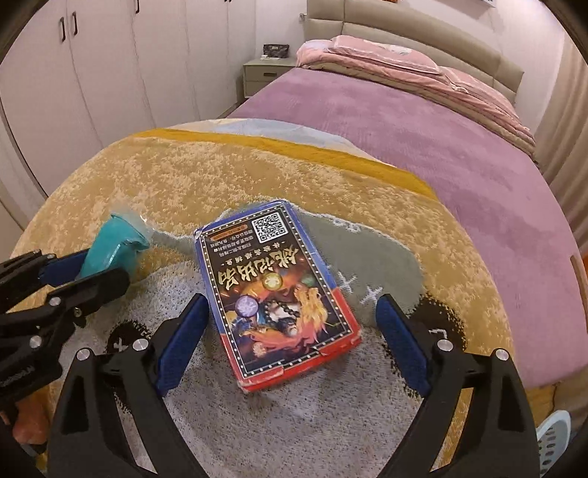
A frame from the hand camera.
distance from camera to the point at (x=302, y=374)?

~9.9 cm

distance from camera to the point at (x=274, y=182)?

~16.7 cm

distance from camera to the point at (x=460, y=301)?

~11.5 cm

